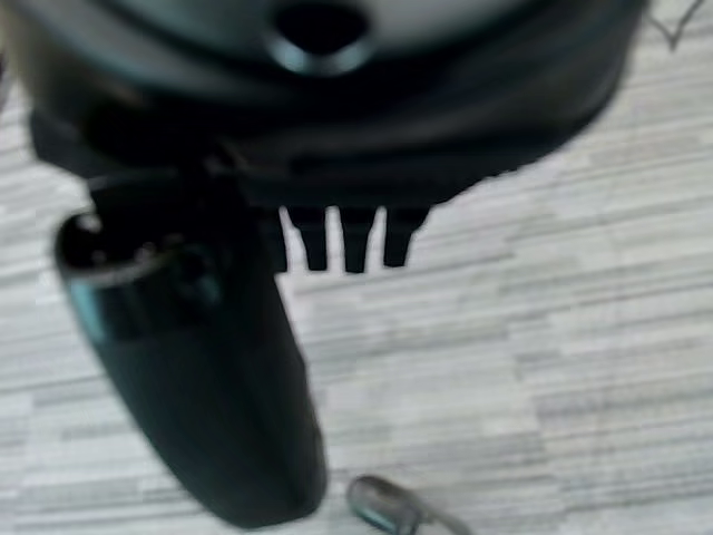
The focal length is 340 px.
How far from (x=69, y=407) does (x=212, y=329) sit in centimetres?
91.7

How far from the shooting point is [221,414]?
76 mm

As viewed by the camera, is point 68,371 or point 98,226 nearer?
point 98,226

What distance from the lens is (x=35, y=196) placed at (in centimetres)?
95.4

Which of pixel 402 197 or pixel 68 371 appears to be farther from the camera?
pixel 68 371

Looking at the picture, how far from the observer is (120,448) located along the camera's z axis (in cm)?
67.7

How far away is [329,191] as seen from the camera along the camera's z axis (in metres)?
0.069

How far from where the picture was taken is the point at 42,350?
2.560 feet

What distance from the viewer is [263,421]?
8.3cm

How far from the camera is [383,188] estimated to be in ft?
0.223

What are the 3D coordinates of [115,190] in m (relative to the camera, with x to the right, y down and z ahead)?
(-0.044, -0.016, 0.062)

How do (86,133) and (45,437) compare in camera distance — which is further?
(45,437)

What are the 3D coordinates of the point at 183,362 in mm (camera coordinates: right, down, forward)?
(-35, 17, 68)

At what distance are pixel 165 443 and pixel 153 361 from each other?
0.081ft

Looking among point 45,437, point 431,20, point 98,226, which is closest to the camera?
point 431,20

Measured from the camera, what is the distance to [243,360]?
0.075 m

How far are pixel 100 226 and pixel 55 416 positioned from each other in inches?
37.11

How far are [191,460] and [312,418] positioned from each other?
0.108ft

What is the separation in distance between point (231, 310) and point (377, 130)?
4.6 centimetres

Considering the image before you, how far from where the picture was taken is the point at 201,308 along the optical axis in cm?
6.7

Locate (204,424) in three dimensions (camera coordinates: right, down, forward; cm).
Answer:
(-3.4, 3.3, 7.6)

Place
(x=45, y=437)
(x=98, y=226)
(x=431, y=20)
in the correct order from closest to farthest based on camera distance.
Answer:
1. (x=431, y=20)
2. (x=98, y=226)
3. (x=45, y=437)

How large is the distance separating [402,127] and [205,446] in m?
0.080
